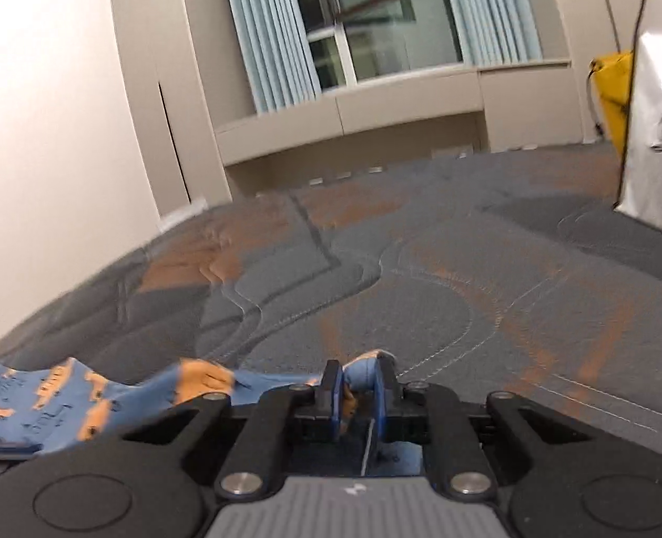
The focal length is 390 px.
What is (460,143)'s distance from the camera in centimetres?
197.9

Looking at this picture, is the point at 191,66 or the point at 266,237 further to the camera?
the point at 191,66

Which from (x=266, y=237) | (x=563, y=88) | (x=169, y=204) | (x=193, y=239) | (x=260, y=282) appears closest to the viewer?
(x=260, y=282)

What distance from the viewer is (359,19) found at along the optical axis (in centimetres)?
220.3

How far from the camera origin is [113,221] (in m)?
1.93

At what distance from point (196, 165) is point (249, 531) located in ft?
7.34

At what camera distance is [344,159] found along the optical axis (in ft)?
7.12

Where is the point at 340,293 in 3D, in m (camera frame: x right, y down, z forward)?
(0.011, 0.028, 0.448)

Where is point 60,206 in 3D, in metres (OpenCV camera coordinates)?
(-1.363, -0.316, 1.606)

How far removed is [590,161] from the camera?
2.630ft

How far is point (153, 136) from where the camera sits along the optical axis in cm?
205.7

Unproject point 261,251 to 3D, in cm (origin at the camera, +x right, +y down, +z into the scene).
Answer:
(-12.9, -3.3, 71.6)

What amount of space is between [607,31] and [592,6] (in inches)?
5.58

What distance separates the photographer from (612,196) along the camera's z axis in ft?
1.73

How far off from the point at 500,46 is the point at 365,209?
170.7 cm

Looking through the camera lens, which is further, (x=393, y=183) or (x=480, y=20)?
(x=480, y=20)

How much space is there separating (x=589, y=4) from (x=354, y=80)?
150.1 cm

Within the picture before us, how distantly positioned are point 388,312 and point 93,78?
2.27 metres

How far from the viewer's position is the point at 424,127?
1.96 meters

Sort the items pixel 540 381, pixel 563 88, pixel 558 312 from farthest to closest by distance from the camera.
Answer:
1. pixel 563 88
2. pixel 558 312
3. pixel 540 381

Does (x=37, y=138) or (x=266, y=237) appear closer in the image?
(x=266, y=237)

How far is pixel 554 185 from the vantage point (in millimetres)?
667

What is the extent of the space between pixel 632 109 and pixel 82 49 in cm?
245.7
